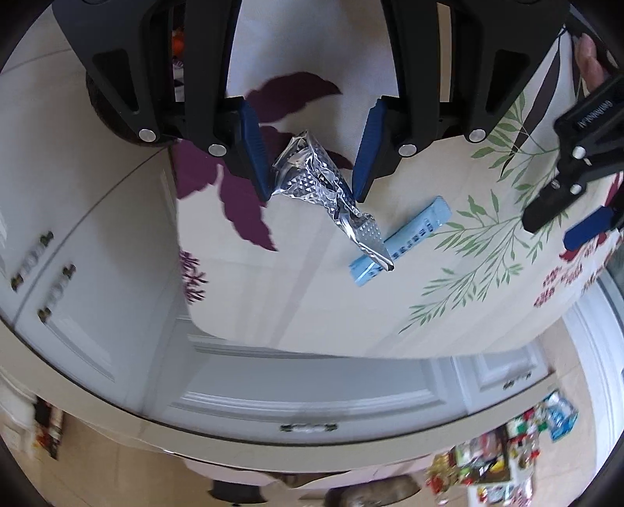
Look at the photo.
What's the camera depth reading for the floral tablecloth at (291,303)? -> 22 centimeters
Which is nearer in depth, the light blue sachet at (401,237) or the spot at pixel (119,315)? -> The light blue sachet at (401,237)
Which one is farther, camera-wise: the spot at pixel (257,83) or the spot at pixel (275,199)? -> The spot at pixel (275,199)
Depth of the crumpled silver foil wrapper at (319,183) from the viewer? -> 11 centimeters
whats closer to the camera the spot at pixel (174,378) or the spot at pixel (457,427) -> The spot at pixel (457,427)
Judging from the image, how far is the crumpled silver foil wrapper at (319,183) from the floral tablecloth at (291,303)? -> 14 centimeters
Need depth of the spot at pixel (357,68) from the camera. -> 9 centimeters
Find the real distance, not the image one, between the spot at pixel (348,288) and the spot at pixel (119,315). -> 51 centimeters
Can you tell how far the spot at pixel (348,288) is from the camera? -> 21 centimeters
